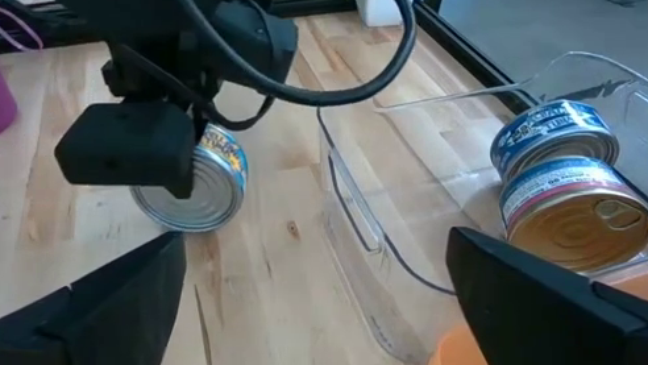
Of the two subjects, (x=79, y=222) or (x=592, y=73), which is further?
(x=592, y=73)

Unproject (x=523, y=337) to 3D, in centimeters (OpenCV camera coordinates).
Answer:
(3.7, 2.9, 8.3)

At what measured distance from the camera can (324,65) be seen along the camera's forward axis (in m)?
0.530

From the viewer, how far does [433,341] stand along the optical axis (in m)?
0.292

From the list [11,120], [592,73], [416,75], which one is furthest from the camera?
[416,75]

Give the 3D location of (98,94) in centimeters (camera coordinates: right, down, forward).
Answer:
(-25.5, -9.9, 45.9)

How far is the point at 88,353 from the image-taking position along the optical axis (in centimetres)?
6.0

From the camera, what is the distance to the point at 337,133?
0.439 meters

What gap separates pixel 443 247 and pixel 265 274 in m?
0.142

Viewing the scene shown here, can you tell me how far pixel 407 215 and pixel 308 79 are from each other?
22.0cm

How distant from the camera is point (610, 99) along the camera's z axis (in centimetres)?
34.5

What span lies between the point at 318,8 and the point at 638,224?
48.5 centimetres

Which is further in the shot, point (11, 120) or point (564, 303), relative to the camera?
point (11, 120)

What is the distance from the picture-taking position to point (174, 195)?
29.8 cm

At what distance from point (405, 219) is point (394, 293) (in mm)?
72

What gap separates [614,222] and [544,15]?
9.446ft

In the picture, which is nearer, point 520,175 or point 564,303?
point 564,303

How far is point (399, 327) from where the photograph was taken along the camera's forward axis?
0.976 feet

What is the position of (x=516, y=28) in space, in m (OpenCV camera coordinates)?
(1.110, -0.894, 2.566)

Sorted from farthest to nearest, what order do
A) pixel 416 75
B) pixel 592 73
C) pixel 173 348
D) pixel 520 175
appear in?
pixel 416 75 > pixel 592 73 > pixel 520 175 > pixel 173 348

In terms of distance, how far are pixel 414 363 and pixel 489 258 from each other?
0.215 m

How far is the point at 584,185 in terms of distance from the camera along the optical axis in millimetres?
283

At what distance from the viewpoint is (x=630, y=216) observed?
286mm
